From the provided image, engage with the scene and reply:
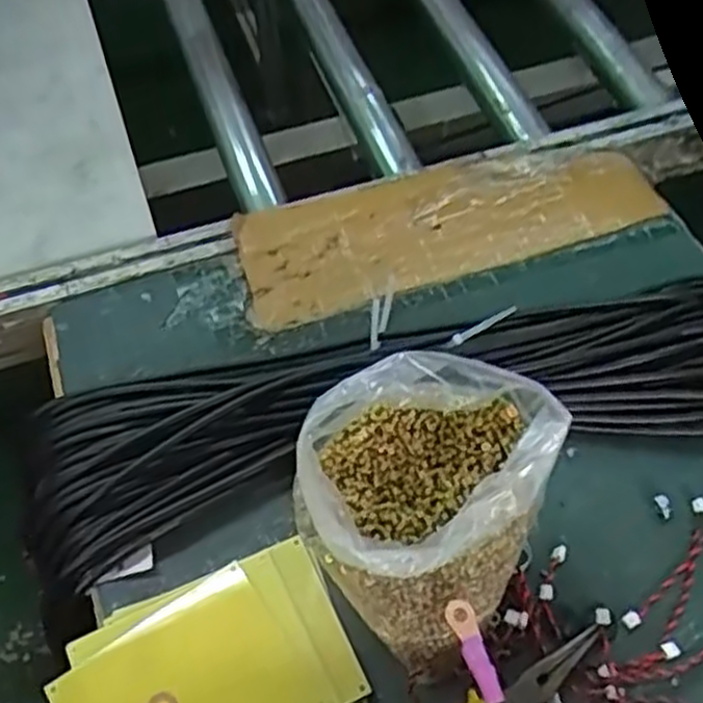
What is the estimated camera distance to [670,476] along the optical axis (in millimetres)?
650

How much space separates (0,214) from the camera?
77.7 centimetres

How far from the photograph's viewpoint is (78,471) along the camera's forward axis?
2.121 feet

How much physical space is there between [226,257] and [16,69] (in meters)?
0.373

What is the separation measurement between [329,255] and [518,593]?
1.141ft

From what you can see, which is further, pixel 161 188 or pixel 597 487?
pixel 161 188

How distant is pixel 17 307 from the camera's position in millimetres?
744

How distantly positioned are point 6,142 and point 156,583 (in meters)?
0.483

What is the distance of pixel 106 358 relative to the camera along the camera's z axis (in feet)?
2.422

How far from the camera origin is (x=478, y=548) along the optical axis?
0.516m

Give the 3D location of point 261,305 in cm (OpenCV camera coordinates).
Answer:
(-8.2, -4.2, 74.9)

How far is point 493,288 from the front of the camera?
76.6 cm

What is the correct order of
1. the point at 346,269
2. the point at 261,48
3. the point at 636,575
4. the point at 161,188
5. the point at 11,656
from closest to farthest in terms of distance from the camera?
1. the point at 636,575
2. the point at 346,269
3. the point at 161,188
4. the point at 11,656
5. the point at 261,48

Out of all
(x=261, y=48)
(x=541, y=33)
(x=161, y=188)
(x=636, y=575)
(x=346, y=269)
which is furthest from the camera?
(x=261, y=48)

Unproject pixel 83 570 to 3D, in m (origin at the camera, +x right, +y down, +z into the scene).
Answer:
(-0.199, 0.163, 0.611)

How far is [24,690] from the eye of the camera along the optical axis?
1.276 m

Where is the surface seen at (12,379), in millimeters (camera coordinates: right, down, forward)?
(-581, 47, 1409)

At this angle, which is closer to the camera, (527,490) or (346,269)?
(527,490)

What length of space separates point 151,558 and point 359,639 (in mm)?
164

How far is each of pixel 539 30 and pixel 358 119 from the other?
24.41 inches

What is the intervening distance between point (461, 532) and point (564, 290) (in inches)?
13.59

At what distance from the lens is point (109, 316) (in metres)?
0.741

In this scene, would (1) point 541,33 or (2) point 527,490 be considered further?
(1) point 541,33
